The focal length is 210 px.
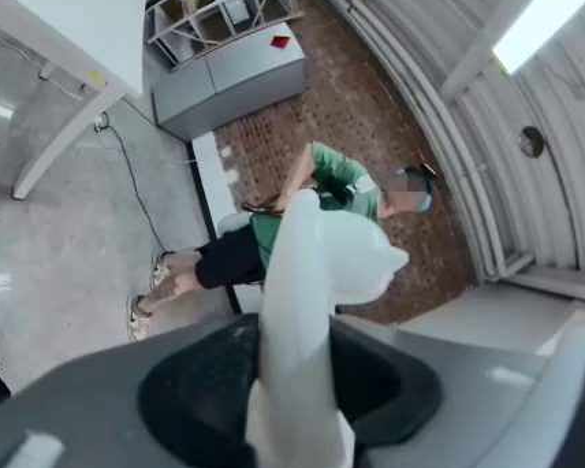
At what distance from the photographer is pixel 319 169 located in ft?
2.72

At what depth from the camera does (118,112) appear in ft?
3.46

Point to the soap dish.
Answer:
(305, 325)

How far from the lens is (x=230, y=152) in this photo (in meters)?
2.00

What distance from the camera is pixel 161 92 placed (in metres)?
1.46

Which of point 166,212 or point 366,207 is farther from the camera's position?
point 166,212

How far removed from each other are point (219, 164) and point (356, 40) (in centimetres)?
224.2

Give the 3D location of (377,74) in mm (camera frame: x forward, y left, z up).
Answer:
(1828, -971, 1745)

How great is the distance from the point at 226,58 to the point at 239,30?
4.125ft

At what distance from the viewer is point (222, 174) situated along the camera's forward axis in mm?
1995

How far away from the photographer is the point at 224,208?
1995mm

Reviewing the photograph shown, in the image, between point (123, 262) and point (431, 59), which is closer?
point (123, 262)

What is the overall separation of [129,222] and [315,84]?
7.100 feet

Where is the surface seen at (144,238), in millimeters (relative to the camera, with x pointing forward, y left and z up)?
(1128, 931, -44)

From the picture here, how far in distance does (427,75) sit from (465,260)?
1987 mm

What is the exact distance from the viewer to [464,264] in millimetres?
1745

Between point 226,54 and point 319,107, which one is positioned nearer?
point 226,54

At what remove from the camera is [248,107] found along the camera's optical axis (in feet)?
5.94
